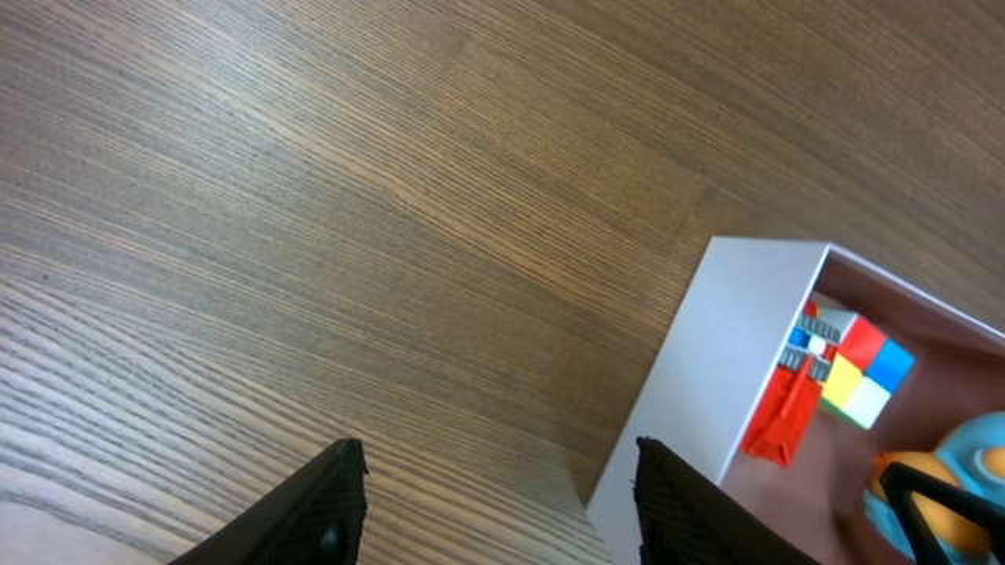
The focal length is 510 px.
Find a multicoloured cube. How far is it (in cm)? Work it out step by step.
Location: (873, 363)
Endpoints: (822, 401), (874, 326)
Size in the image = sqrt((874 - 822)^2 + (401 - 326)^2) = 91 px
True size ≈ 5.1 cm
Depth = focal length * true size / size in the image = 510 * 5.1 / 91 = 28.6 cm
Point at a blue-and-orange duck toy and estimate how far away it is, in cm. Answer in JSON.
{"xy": [964, 462], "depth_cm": 27.1}
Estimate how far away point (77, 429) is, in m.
0.263
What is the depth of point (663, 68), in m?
0.294
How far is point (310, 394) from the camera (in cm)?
28.1
